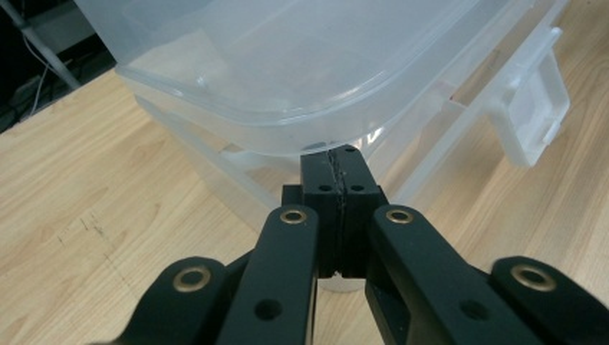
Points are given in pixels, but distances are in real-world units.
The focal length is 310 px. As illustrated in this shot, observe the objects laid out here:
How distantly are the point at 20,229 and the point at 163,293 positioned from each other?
30.9 centimetres

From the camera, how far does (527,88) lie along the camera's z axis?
18.9 cm

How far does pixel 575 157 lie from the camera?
24.2 cm

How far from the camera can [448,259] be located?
2.46 inches

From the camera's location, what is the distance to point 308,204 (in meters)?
0.088

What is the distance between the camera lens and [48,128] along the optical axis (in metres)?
0.351

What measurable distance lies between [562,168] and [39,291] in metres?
0.407

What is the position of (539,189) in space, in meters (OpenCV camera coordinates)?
(0.175, 0.012, 0.230)

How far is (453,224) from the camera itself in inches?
8.75

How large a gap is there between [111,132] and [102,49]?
1894 mm

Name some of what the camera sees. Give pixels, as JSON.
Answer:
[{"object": "clear storage box", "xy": [302, 79]}]

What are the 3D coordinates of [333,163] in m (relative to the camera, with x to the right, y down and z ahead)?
(0.011, -0.004, 0.115)

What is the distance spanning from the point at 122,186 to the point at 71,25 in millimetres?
1490

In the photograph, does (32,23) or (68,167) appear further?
(32,23)

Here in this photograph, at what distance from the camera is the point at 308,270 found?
0.198 feet

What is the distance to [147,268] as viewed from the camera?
232mm

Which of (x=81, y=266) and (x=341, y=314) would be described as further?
(x=81, y=266)

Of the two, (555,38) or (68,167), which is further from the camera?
(68,167)
